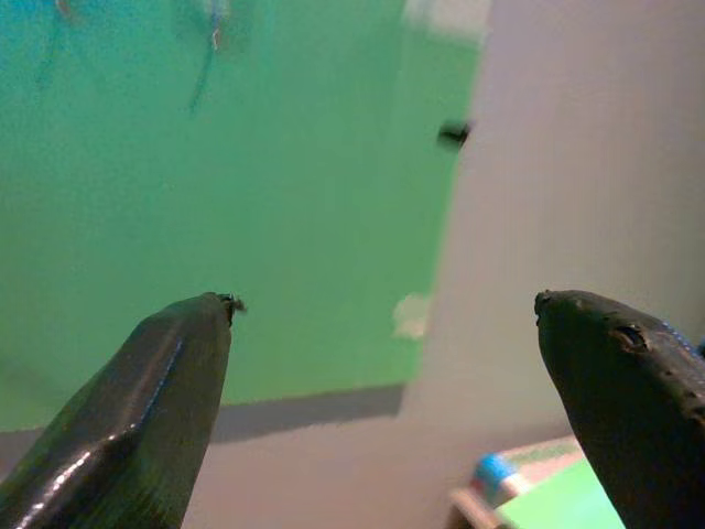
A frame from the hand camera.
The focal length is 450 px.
How far back from the lens is pixel (223, 52) in mm?
Answer: 237
pixel (685, 482) or pixel (187, 309) nearer to camera
Answer: pixel (685, 482)
I'd like to know the distance between pixel (561, 320) and pixel (603, 422). (in mm)
Answer: 21
What's the depth to pixel (573, 295) in mm?
Answer: 90
Quick check: how far is pixel (604, 455) from pixel (573, 295) in mm?
Answer: 30
Compute the norm of the vector from pixel (685, 482) to pixel (187, 309). (in mm)
Answer: 80
